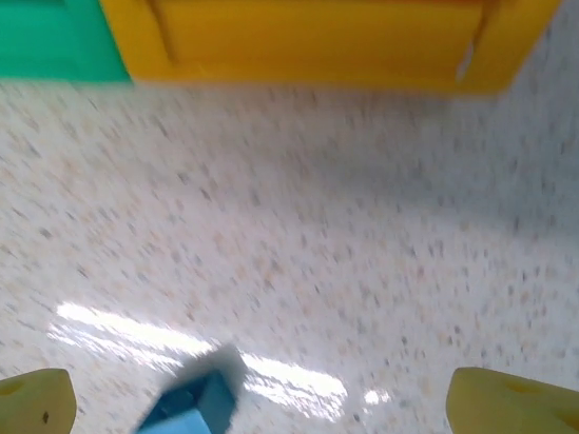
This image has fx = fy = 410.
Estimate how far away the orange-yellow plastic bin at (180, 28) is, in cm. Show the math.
True size ~ 11.8 cm
Edge pixels: (114, 35), (539, 35)
Size in pixels = 539 - 114 = 425 px
Distance = focal length * true size / size in pixels = 410 * 11.8 / 425 = 11.4 cm
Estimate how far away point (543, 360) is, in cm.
16.3
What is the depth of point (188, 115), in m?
0.170
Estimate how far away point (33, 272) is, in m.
0.192
